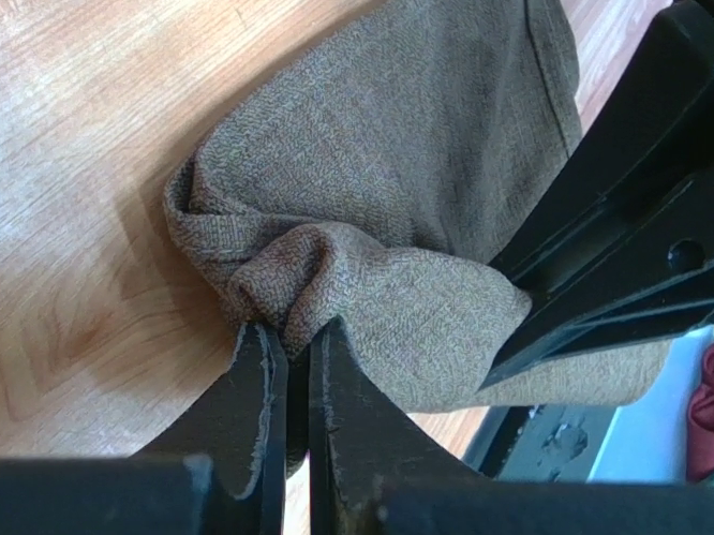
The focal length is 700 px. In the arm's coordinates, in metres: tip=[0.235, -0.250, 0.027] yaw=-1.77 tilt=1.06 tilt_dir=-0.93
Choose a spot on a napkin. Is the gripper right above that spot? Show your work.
Napkin: at (399, 159)
Going straight down, the gripper lands at: (228, 314)
Gap right in the image ~ 0.059 m
Gap up in the image ~ 0.035 m
Image right, in the arm's axes = (cos(yaw), sin(yaw)) = (cos(-1.77), sin(-1.77)) = (-0.198, -0.980)
Image up, in the arm's axes = (-sin(yaw), cos(yaw)) = (0.980, -0.198)
Move = gap right * image right + gap up * image up = 0.059 * (-0.198, -0.980) + 0.035 * (0.980, -0.198) = (0.023, -0.065) m
New position = tip + move = (0.235, -0.250) + (0.023, -0.065) = (0.258, -0.315) m
Distance to move = sqrt(0.023**2 + (-0.065)**2) = 0.069 m
Lined up (within 0.02 m)? 0.069 >= 0.02, so no
